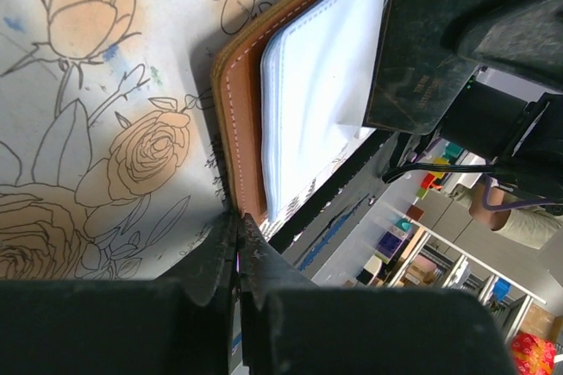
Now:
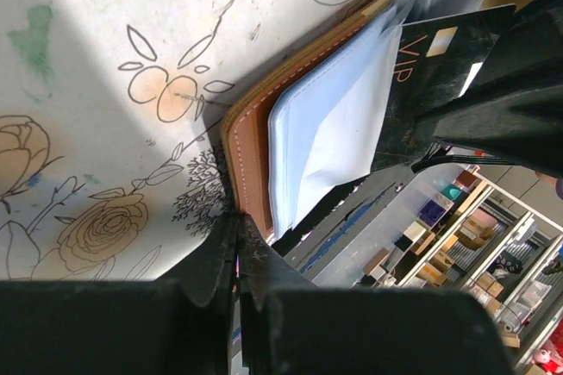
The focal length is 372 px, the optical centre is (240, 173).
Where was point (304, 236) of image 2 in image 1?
[296, 237]
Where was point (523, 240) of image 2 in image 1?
[461, 283]
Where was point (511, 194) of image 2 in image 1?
[446, 239]
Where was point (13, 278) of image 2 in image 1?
[60, 184]
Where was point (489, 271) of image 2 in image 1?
hidden
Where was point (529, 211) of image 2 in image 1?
[463, 254]
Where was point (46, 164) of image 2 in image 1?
[125, 36]
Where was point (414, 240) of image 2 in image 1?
[374, 275]
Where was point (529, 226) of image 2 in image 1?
[465, 268]
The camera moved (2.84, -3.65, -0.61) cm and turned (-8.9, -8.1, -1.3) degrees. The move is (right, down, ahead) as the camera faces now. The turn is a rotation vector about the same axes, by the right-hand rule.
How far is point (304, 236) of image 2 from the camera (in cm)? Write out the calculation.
Same point in image 1: (296, 237)
Lens distortion: small
With the camera's turn undone = (296, 237) rotated by (8.9, 8.1, 1.3) degrees = (349, 181)
Disparity in y = 181 - 236 = -55 px
Pixels from centre = 181 - 173 = 8 px
Depth = (focal length × move down - pixels from centre × move ahead) / disparity = (372 × (-3.65) - 8 × (-0.61)) / (-55) = (-1357.8 - (-4.88)) / (-55) = -1352.92 / (-55) = 24.6 cm
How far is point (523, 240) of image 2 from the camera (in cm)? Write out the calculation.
Same point in image 1: (461, 283)
Lens distortion: small
With the camera's turn undone = (461, 283) rotated by (8.9, 8.1, 1.3) degrees = (527, 236)
Disparity in x = 527 - 523 = 4 px, too small to triangulate
Depth ≈ 363.9 cm
